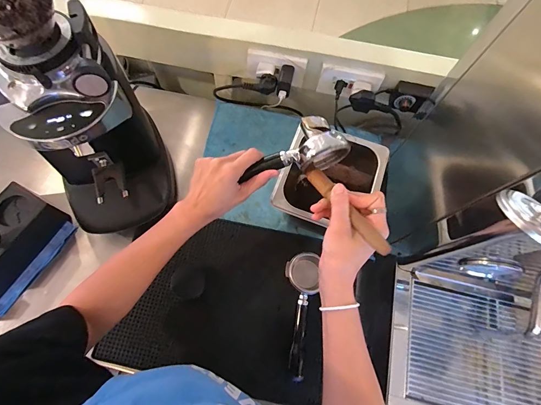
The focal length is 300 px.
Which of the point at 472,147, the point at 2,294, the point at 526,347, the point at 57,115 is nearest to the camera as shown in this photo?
the point at 57,115

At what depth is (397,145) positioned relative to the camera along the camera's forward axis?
0.682 meters

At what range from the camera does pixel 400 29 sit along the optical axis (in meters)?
2.094

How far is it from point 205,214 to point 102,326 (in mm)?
201

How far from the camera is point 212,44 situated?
2.017ft

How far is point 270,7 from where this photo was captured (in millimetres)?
2037

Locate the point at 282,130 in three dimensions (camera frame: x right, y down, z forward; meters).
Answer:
(0.027, -0.165, 0.697)

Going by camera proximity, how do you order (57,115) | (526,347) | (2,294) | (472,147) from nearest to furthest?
(57,115), (526,347), (2,294), (472,147)

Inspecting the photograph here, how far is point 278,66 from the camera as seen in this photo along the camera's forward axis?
2.023 ft

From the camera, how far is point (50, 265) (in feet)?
1.857

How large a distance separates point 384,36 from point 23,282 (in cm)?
238.5

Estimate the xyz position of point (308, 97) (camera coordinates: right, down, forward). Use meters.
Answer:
(0.091, -0.258, 0.752)

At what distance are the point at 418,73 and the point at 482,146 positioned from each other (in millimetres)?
188

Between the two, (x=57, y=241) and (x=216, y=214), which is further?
(x=57, y=241)

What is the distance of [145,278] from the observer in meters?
0.415

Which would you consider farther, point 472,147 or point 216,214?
point 472,147

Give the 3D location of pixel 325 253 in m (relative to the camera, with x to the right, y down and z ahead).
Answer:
(0.066, 0.062, 0.371)

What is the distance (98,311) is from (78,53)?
346 millimetres

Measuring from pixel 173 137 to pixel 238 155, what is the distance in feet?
1.242

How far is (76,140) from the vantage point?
39.5cm

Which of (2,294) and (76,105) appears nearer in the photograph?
(76,105)

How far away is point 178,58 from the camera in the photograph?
0.676 metres

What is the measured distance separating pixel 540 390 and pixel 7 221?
876 mm
